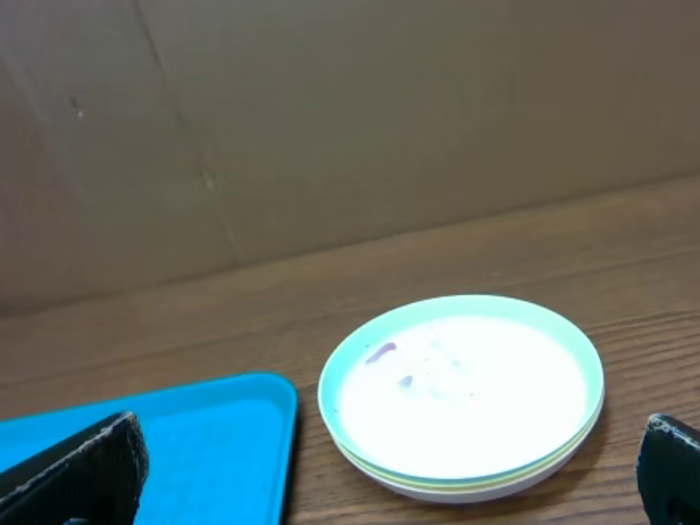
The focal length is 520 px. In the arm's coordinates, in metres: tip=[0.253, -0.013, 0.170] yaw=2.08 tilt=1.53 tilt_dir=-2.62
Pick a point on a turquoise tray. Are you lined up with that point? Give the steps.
Turquoise tray: at (215, 422)
Going straight down, the gripper lands: below the image
Offset right in the image ≈ -0.173 m
Offset up in the image ≈ 0.219 m
Image right, in the arm's axes = (cos(yaw), sin(yaw)) = (cos(2.08), sin(2.08)) = (-0.487, 0.873)
Image up, in the arm's axes = (-sin(yaw), cos(yaw)) = (-0.873, -0.487)
Move = offset right * image right + offset up * image up = -0.173 * (-0.487, 0.873) + 0.219 * (-0.873, -0.487) = (-0.107, -0.258) m
Goal = tip + move = (0.253, -0.013) + (-0.107, -0.258) = (0.146, -0.271) m
Length of the move = sqrt((-0.107)^2 + (-0.258)^2) = 0.279 m
Lined up (within 0.02 m)? 0.279 >= 0.02, so no
